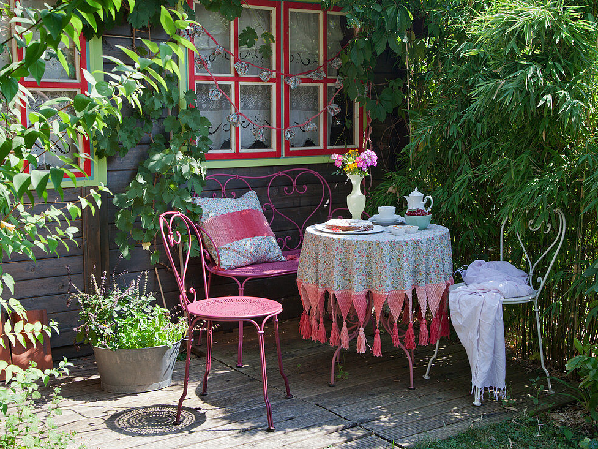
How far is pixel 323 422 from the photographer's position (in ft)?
10.5

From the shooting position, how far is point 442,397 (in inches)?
138

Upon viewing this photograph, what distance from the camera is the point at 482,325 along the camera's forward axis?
337 centimetres

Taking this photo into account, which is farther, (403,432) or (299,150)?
(299,150)

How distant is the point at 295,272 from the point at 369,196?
0.91m

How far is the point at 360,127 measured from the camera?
5199 millimetres

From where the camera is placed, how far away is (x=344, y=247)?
3523 millimetres

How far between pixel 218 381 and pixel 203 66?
2.10m

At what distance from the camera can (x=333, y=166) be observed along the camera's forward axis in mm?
5090

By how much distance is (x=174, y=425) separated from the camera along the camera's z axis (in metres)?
3.18

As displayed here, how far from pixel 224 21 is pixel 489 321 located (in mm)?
2683

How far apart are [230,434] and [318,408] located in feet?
1.72

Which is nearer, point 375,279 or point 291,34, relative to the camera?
point 375,279

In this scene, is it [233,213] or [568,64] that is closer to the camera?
[568,64]

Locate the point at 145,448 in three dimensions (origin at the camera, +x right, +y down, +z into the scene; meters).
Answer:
(-0.69, 1.00, 2.94)

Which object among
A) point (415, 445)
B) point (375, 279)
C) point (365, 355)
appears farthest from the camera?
point (365, 355)

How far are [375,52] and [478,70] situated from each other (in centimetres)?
123

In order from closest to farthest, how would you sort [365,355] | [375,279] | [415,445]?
[415,445] → [375,279] → [365,355]

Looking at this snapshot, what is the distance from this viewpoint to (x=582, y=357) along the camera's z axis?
3.00 meters

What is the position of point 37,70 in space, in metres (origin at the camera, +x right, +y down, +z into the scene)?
(-0.57, -0.34, 1.43)

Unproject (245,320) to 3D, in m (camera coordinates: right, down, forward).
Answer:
(-0.25, 0.46, 3.12)

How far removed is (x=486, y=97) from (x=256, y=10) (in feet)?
6.25

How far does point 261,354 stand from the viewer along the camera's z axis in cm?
315
